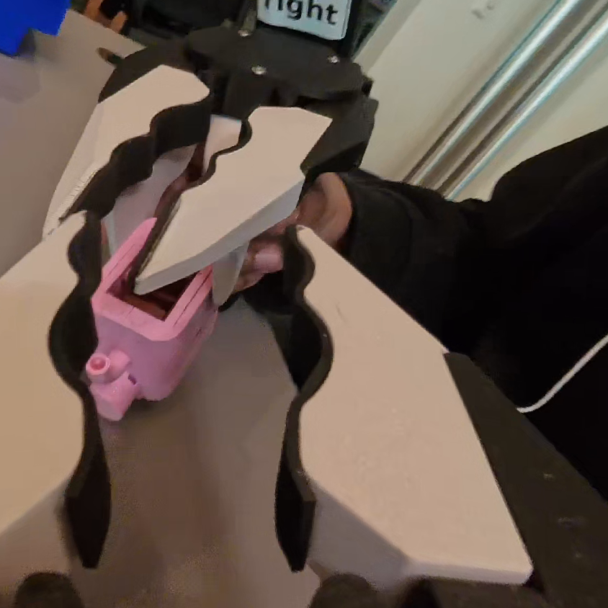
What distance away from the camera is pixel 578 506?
7.7 cm

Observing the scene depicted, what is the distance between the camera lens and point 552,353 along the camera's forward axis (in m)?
0.320

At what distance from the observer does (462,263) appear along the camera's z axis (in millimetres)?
405

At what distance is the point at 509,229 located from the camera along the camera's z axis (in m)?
0.403
